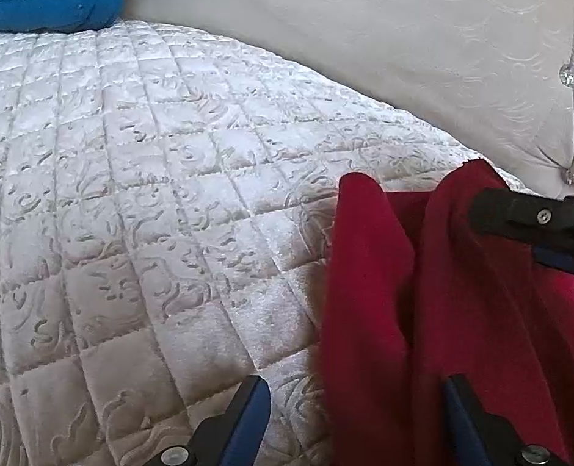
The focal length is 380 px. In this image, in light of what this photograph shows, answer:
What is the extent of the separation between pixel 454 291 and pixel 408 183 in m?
0.127

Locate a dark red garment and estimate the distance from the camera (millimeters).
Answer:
(485, 365), 113 millimeters

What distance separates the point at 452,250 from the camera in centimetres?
15.2

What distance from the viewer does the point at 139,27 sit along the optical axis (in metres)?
0.323

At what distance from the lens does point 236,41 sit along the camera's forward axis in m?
0.360

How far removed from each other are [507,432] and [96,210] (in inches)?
7.07

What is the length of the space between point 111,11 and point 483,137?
39.2 centimetres

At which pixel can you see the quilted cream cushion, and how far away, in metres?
(82, 243), 0.148 metres

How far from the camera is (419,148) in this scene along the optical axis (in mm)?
289

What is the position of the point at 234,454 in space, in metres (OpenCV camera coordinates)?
(-0.015, 0.052, 0.079)

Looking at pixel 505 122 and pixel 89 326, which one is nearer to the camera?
pixel 89 326

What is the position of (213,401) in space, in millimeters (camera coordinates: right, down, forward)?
(-28, 59, 123)

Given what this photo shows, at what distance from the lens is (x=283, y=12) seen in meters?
0.341

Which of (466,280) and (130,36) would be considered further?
(130,36)

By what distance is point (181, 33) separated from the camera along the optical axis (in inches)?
13.31

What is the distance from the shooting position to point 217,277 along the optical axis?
6.20 inches

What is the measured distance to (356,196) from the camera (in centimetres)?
16.5

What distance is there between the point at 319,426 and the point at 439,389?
48 millimetres

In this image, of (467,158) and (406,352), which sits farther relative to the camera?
(467,158)
